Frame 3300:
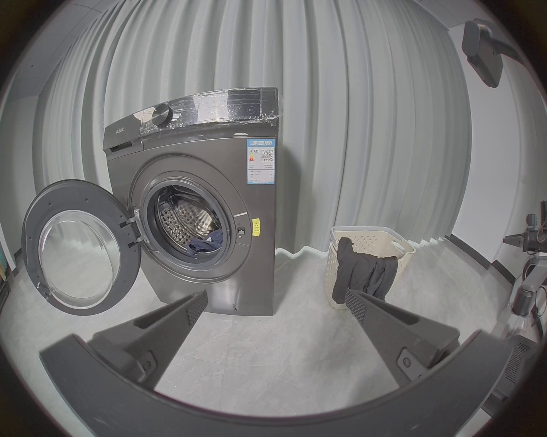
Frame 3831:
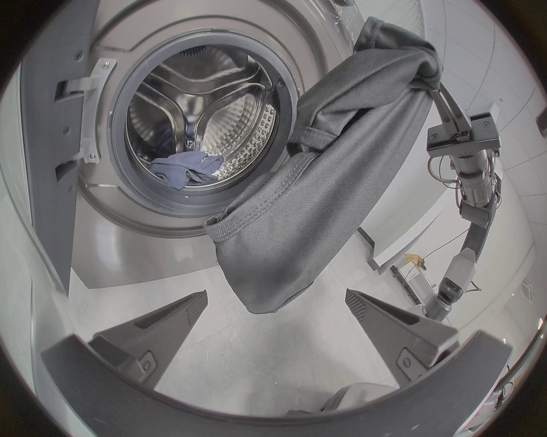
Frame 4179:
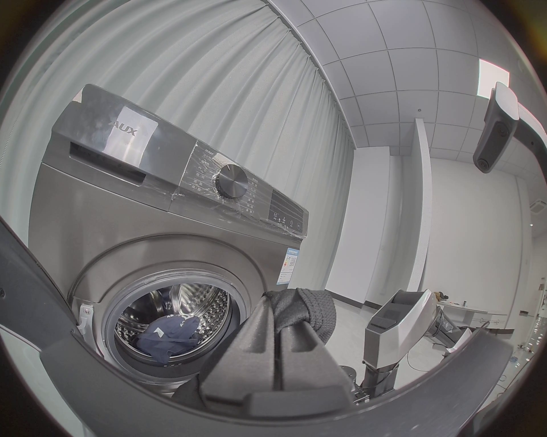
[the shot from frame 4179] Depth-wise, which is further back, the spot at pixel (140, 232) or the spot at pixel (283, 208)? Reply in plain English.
The spot at pixel (283, 208), by depth.

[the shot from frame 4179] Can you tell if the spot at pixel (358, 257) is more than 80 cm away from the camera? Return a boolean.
true

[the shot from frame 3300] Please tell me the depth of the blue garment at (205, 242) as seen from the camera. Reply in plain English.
About 58.3 cm.

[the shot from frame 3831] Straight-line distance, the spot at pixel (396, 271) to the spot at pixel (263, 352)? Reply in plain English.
About 269.3 cm, straight-line.

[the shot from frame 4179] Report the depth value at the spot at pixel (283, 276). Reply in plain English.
The camera is 42.7 cm from the spot at pixel (283, 276).

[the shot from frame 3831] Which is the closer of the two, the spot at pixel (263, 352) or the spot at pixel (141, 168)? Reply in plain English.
Looks like the spot at pixel (141, 168).

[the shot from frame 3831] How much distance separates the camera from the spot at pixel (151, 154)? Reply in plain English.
Roughly 38.1 cm.

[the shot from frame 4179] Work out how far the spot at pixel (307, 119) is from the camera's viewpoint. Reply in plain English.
That's 129.5 cm.

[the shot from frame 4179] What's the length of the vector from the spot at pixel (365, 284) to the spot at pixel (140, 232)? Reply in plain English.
Approximately 246.1 cm.

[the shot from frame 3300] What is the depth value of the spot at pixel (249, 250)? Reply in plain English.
The depth is 45.4 cm.

